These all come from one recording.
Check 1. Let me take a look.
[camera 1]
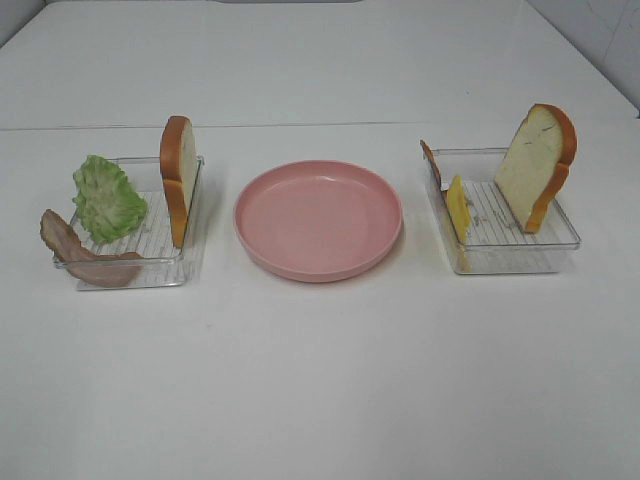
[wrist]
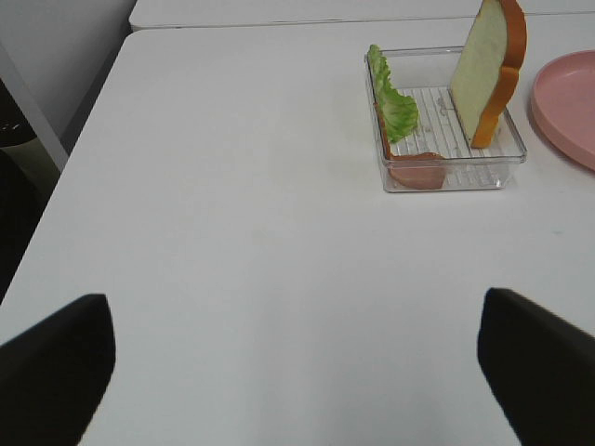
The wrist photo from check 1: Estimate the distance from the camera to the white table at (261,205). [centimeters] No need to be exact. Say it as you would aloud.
Forty-six centimetres
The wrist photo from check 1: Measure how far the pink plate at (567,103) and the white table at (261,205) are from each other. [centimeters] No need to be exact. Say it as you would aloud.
Thirty-eight centimetres
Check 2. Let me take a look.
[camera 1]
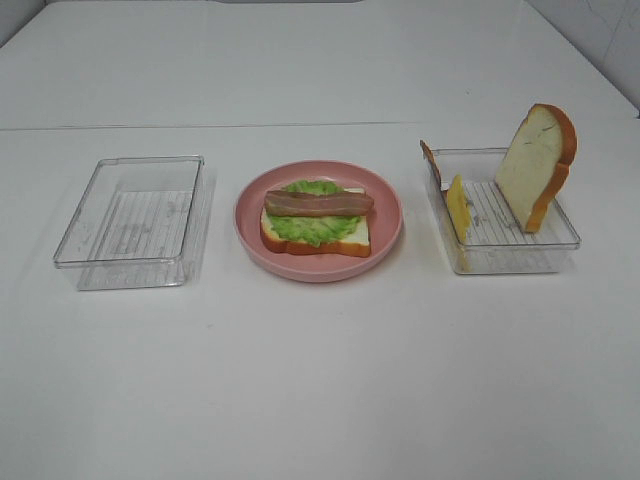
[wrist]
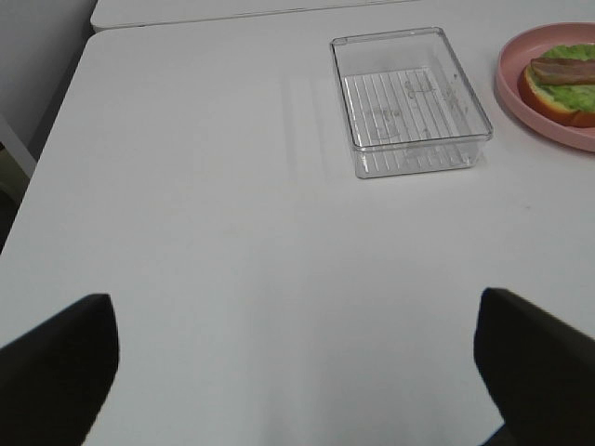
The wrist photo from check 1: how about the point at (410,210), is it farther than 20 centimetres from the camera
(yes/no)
Yes
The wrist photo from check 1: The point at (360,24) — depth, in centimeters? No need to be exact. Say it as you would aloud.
Sixty-eight centimetres
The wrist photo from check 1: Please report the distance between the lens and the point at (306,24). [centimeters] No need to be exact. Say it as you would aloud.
Sixty-nine centimetres
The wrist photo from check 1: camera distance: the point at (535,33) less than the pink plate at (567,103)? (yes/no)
No
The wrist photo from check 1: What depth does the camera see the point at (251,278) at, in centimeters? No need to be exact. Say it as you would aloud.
Forty-one centimetres
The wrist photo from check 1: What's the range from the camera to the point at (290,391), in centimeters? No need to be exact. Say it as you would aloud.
Thirty-four centimetres
